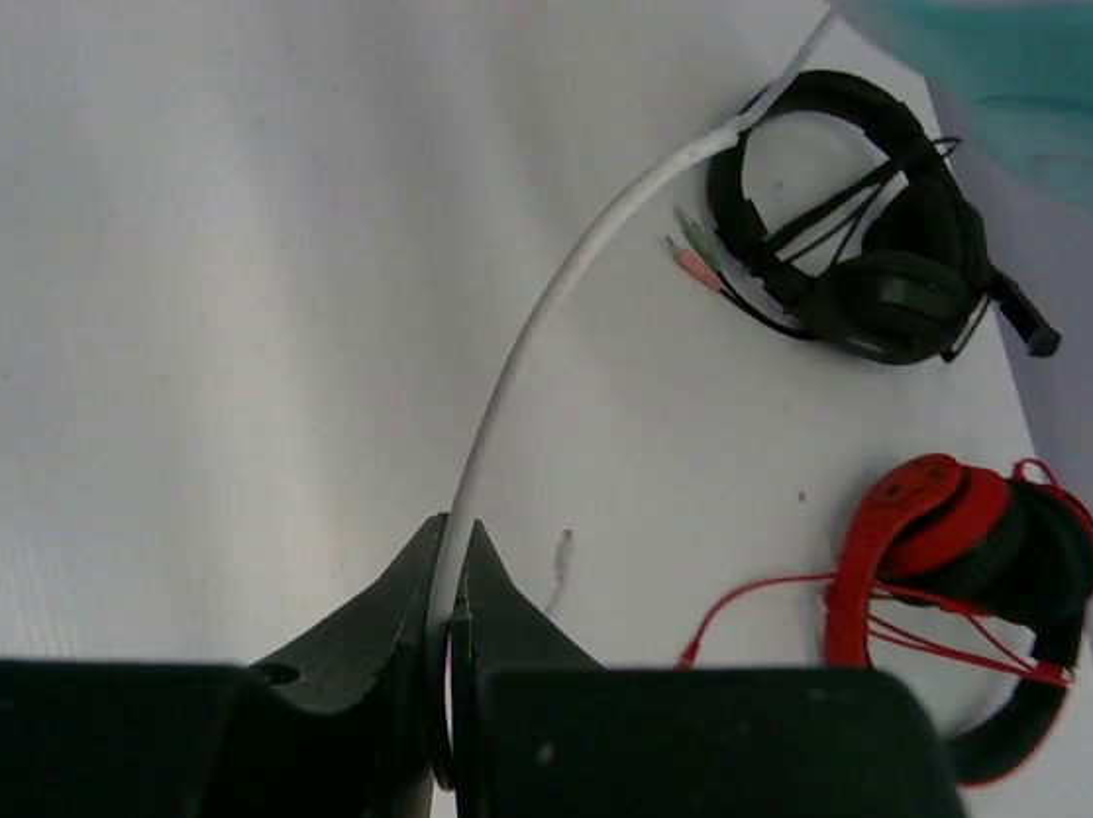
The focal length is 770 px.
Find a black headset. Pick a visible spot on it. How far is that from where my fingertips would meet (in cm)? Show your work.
Where the fingertips would meet: pixel (452, 534), depth ≈ 14.9 cm
Black headset: pixel (897, 305), depth ≈ 43.3 cm
Ahead = object depth − fingertip depth = 43.3 − 14.9 = 28.4 cm
Right of the fingertips ≈ 24.0 cm
Down from the fingertips ≈ -9.8 cm
Straight-line distance = √(ahead² + right² + down²) = √(28.4² + 24.0² + (-9.8)²) = 38.5 cm
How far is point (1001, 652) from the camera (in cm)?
46.1
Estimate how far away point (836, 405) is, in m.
0.49
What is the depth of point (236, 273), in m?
0.38
